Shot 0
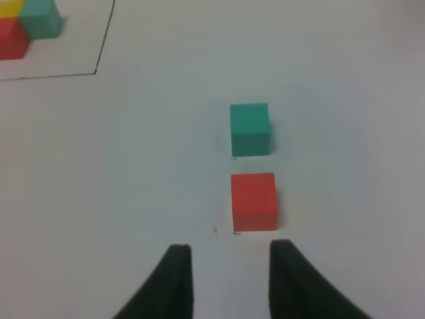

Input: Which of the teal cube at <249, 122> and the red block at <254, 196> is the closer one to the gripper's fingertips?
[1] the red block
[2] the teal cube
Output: [1] the red block
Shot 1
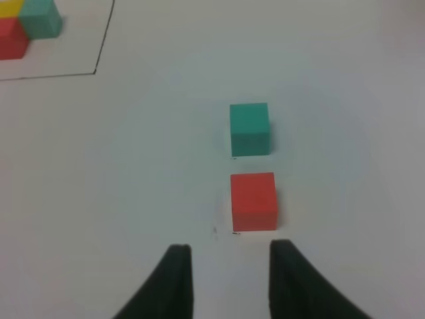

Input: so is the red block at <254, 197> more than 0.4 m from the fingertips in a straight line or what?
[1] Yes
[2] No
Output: [2] No
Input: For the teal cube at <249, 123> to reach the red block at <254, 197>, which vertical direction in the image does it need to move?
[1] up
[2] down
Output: [2] down
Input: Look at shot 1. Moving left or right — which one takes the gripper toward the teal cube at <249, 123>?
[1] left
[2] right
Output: [2] right
